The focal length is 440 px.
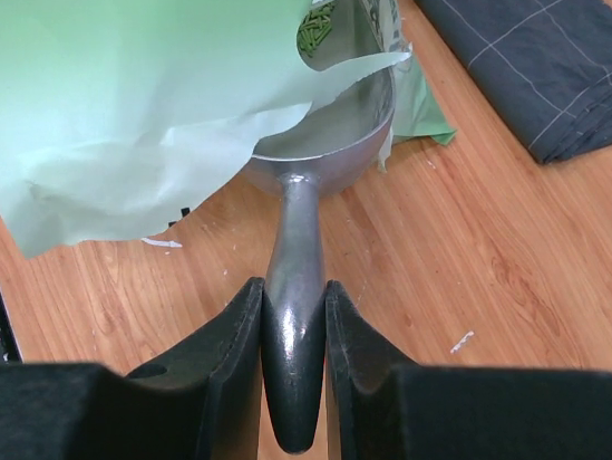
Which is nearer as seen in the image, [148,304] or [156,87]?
[156,87]

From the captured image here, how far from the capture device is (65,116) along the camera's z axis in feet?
0.431

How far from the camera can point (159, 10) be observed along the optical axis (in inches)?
5.30

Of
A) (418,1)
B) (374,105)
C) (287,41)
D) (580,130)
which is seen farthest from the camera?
(418,1)

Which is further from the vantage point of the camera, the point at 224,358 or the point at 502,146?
the point at 502,146

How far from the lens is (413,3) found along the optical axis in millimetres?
449

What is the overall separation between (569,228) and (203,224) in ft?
1.072

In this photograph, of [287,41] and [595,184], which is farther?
[595,184]

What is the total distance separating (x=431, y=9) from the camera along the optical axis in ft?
1.428

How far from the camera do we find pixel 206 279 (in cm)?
32.6

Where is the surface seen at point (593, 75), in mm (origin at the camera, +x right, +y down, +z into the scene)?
(288, -155, 425)

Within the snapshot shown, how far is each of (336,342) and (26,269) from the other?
0.980 feet

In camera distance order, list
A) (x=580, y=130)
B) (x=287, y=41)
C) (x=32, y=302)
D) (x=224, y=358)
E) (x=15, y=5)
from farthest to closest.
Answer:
(x=580, y=130)
(x=32, y=302)
(x=287, y=41)
(x=15, y=5)
(x=224, y=358)

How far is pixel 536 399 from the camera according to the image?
0.032m

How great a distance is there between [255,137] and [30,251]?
0.083m

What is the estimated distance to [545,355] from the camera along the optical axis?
349 mm

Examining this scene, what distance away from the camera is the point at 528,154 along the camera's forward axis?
1.348ft

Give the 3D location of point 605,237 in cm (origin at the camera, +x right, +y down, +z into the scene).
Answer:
(28.0, 0.7, 39.5)

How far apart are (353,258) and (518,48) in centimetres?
27.2

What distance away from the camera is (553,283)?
371mm

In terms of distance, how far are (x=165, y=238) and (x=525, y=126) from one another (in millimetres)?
336

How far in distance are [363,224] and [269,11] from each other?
0.761ft

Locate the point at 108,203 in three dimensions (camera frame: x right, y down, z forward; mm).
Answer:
(-65, -9, 144)
